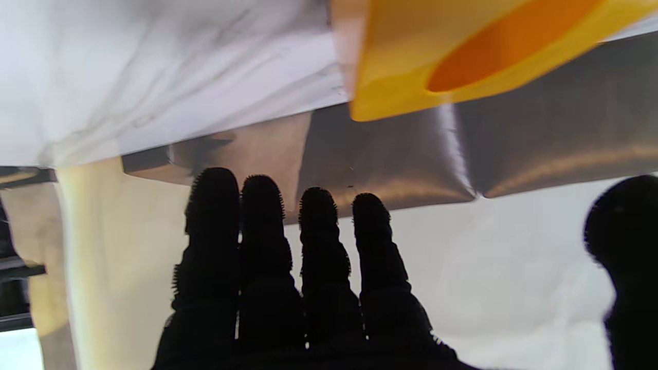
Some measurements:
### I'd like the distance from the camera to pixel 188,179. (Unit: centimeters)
46.1 cm

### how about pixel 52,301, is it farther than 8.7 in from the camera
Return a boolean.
True

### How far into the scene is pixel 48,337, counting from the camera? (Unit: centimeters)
48.7 cm

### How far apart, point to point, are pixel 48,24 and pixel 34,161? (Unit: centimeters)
39.4 cm

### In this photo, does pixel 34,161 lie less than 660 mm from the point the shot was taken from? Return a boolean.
True

